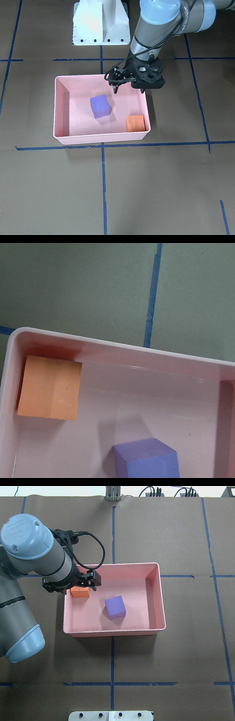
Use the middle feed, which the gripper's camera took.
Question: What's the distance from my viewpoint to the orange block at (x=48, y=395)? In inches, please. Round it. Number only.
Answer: 9

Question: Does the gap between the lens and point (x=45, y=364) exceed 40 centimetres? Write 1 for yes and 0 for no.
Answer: 0

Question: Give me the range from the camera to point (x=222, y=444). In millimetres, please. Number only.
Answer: 352

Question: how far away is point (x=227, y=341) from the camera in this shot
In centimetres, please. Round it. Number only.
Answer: 37

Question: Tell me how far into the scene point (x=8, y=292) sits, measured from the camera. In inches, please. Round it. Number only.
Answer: 12

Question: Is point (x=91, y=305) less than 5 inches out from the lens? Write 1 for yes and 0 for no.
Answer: 0

